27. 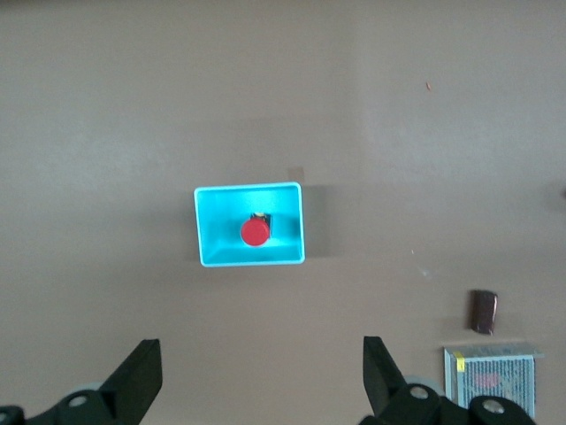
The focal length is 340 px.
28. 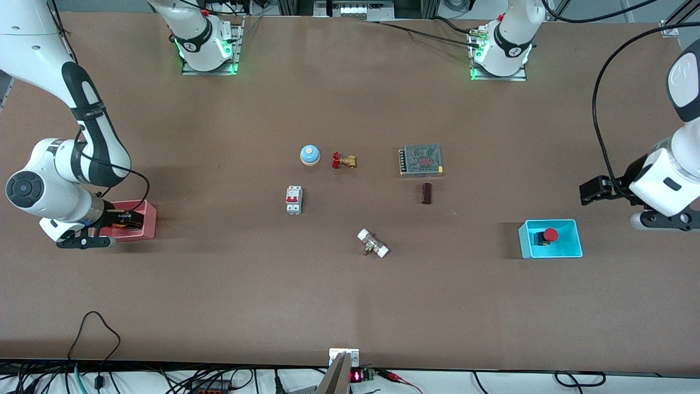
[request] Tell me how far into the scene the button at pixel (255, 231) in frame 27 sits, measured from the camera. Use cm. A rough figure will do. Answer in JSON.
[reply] {"answer_cm": 45}
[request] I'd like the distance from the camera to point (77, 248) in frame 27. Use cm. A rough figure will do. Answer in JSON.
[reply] {"answer_cm": 56}
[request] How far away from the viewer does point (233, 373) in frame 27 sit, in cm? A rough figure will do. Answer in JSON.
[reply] {"answer_cm": 57}
